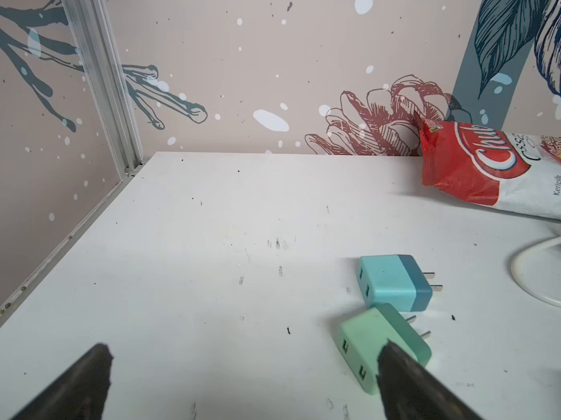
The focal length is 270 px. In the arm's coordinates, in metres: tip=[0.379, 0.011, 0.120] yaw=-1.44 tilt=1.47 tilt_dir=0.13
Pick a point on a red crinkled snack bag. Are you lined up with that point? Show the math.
Red crinkled snack bag: at (553, 177)
Where the gripper would land, going straight down: below the picture
Offset right in the picture ≈ 0.331 m
Offset up in the picture ≈ 0.198 m
Picture right, in the arm's axes = (cos(yaw), sin(yaw)) = (cos(-1.44), sin(-1.44)) = (0.130, -0.991)
Picture up, in the arm's axes = (-sin(yaw), cos(yaw)) = (0.991, 0.130)
Move = offset right × picture right + offset up × picture up = 0.331 × (0.130, -0.991) + 0.198 × (0.991, 0.130) = (0.239, -0.302) m
Goal = tip + move = (0.379, 0.011) + (0.239, -0.302) = (0.618, -0.291) m
Length of the move = √(0.239² + (-0.302)²) = 0.385 m
Lined up (within 0.02 m)? 0.385 ≥ 0.02, so no
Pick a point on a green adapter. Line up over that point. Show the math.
Green adapter: at (365, 332)
Where the gripper would land, going straight down: below the picture
Offset right in the picture ≈ 0.082 m
Offset up in the picture ≈ 0.059 m
Picture right, in the arm's axes = (cos(yaw), sin(yaw)) = (cos(-1.44), sin(-1.44)) = (0.130, -0.991)
Picture up, in the arm's axes = (-sin(yaw), cos(yaw)) = (0.991, 0.130)
Move = offset right × picture right + offset up × picture up = 0.082 × (0.130, -0.991) + 0.059 × (0.991, 0.130) = (0.069, -0.074) m
Goal = tip + move = (0.379, 0.011) + (0.069, -0.074) = (0.448, -0.063) m
Length of the move = √(0.069² + (-0.074)²) = 0.101 m
Lined up to begin with (within 0.02 m)? 0.101 ≥ 0.02, so no
